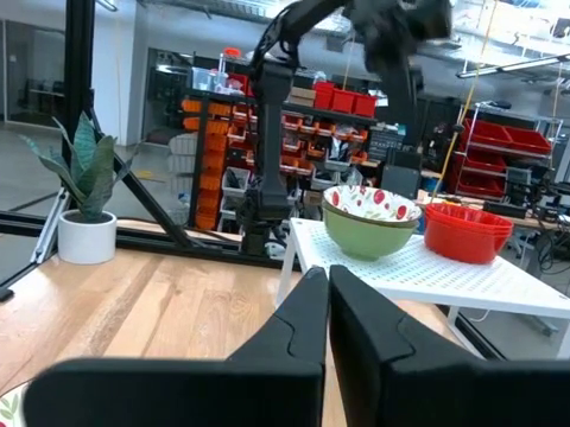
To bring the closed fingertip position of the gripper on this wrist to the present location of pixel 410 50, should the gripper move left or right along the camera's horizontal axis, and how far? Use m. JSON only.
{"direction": "right", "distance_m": 0.145}

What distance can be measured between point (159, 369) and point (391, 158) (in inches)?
103.84

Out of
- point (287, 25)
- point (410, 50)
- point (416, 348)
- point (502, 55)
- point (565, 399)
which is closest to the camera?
point (565, 399)

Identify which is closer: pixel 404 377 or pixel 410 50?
pixel 404 377

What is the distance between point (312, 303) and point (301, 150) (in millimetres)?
2657

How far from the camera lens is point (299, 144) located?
268.8cm

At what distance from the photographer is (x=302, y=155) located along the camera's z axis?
2.684m

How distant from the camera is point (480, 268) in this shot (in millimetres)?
514

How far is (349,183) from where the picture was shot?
2424 millimetres

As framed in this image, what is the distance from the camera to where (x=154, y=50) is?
4.702 m

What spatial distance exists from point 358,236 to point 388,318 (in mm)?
417

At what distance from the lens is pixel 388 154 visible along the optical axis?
2568 mm

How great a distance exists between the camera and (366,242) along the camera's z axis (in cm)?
48.2

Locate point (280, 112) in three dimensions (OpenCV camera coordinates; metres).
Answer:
(-0.008, -0.199, 0.750)

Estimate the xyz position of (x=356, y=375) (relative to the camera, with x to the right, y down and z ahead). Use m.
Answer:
(0.014, 0.031, 0.073)

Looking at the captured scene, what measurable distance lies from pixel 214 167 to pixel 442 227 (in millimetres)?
2786

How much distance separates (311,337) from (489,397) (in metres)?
0.033

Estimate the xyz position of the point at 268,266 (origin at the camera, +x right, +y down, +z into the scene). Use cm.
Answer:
(-3.5, 11.3, 81.9)

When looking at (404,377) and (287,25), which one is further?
(287,25)

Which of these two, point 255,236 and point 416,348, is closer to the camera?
point 416,348

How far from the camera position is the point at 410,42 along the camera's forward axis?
470 mm

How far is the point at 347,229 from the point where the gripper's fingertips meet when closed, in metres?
0.383

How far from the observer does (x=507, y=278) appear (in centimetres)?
49.4

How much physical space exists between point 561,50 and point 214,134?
4.383 m

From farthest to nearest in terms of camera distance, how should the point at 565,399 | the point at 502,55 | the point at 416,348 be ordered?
the point at 502,55 > the point at 416,348 > the point at 565,399

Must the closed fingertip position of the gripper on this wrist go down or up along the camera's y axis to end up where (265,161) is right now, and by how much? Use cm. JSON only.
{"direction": "up", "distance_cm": 12.0}

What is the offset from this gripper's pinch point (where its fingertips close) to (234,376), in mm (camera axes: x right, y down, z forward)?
(-15, -4, -74)
